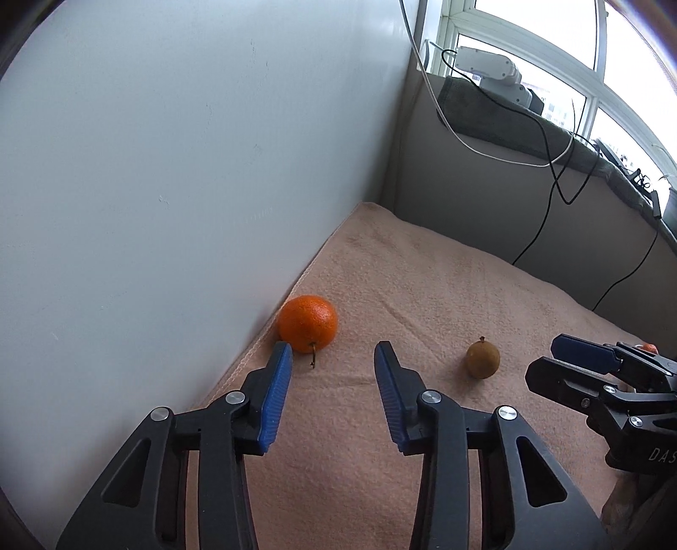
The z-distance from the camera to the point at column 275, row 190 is 12.1 cm.
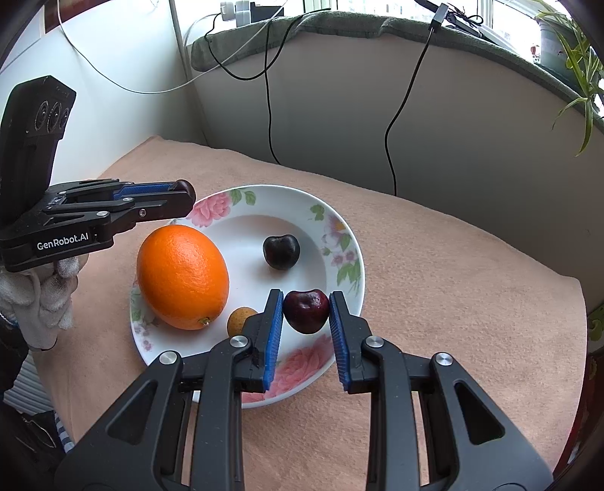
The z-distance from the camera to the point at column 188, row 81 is 43.1 cm.
